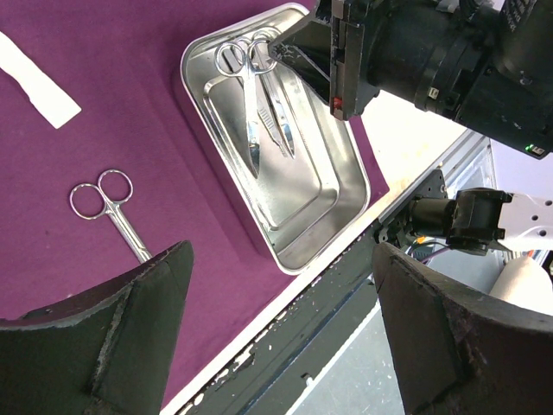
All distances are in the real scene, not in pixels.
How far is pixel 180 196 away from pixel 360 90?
188 millimetres

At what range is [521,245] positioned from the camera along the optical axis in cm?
40.1

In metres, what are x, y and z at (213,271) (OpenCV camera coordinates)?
(-0.068, 0.064, 0.343)

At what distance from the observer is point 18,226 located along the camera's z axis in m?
0.24

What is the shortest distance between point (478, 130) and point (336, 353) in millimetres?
379

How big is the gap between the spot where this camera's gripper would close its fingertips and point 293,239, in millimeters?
250

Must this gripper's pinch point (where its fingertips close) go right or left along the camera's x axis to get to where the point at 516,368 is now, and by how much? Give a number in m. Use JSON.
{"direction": "right", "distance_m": 0.040}

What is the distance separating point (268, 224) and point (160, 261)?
263 mm

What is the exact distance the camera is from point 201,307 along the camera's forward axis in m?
0.34

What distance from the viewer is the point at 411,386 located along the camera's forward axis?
0.10 m

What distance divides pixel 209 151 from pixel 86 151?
100 mm

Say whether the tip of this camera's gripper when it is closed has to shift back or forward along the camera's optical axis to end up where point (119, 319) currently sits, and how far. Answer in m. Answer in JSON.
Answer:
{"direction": "back", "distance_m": 0.065}

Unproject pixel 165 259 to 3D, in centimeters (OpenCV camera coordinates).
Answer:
(-4.1, 1.8, 11.9)

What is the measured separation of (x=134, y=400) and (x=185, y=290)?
51mm

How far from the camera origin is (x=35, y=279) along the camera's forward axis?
9.91 inches

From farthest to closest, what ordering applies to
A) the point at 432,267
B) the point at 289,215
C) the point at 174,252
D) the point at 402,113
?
the point at 432,267 > the point at 402,113 > the point at 289,215 > the point at 174,252

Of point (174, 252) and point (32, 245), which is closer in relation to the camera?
point (174, 252)

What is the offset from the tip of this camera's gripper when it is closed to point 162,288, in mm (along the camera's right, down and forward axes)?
(-41, 8, -36)

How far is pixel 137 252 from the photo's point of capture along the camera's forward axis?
0.967 feet

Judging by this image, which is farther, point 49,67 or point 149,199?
point 149,199

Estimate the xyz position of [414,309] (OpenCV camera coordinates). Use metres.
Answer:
(0.040, 0.030, 0.101)

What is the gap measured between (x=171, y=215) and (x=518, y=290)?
811 millimetres

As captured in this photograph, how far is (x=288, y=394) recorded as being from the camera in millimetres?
421

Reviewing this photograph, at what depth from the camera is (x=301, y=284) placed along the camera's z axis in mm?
423

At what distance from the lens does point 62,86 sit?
0.25 metres

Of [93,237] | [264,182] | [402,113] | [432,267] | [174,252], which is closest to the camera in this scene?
[174,252]

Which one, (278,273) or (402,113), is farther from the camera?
(402,113)
